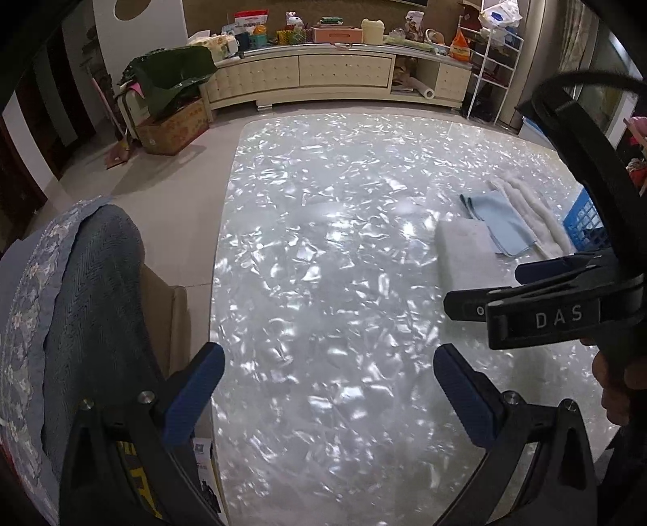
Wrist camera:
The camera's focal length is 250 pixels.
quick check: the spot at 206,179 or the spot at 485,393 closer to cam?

The spot at 485,393, it seems.

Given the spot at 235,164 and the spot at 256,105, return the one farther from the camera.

Looks like the spot at 256,105.

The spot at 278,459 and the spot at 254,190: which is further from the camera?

Farther: the spot at 254,190

